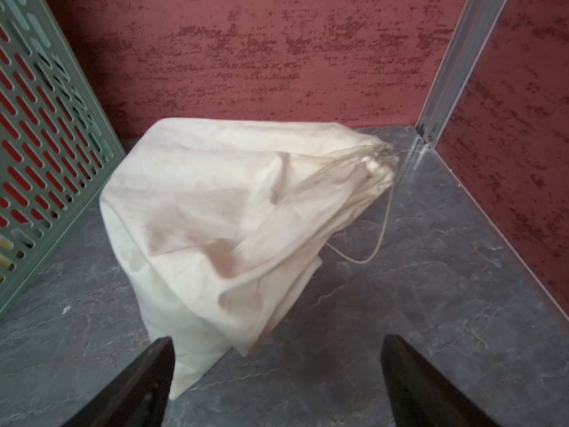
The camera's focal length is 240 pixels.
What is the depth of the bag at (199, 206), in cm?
15.5
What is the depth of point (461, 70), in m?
0.38
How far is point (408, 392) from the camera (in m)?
0.08
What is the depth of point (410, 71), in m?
0.40
